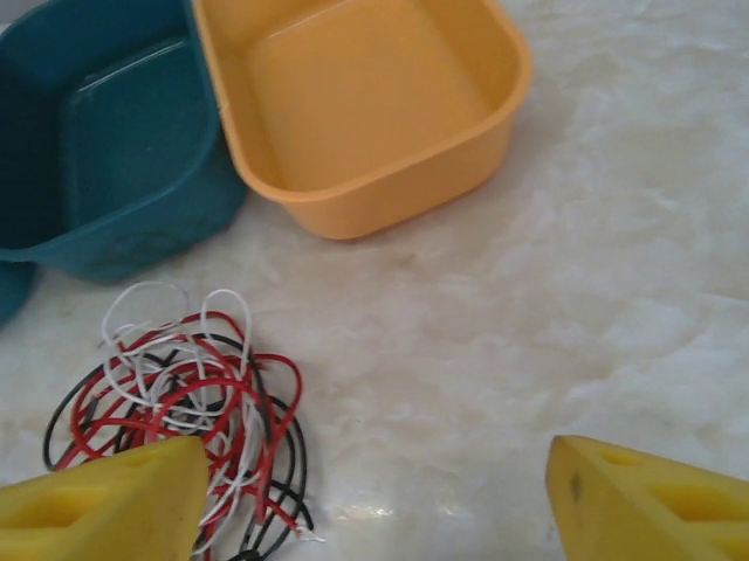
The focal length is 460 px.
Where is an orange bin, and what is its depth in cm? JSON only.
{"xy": [368, 110], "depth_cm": 32.1}
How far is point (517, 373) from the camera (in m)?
0.23
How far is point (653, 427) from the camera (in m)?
0.21
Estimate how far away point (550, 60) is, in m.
0.31
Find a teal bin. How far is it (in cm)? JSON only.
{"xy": [118, 175], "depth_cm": 35.2}
